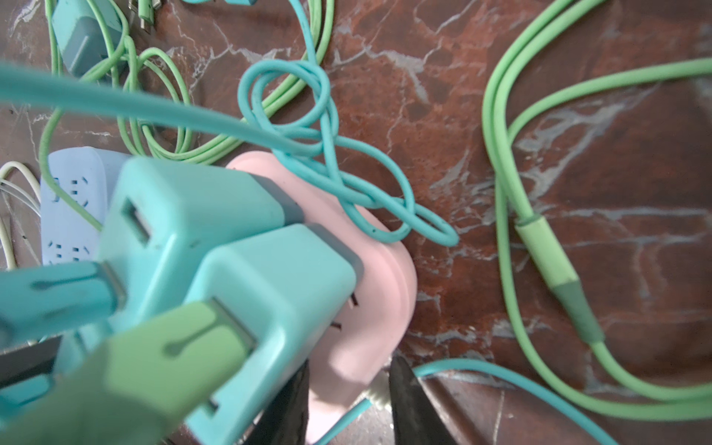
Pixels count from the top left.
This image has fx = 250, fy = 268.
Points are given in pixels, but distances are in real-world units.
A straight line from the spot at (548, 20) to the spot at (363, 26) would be 7.1 cm long.
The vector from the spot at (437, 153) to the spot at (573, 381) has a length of 9.2 cm.
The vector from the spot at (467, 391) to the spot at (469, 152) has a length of 9.1 cm.
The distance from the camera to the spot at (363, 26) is 11.6 cm.
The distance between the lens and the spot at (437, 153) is 10.5 cm.
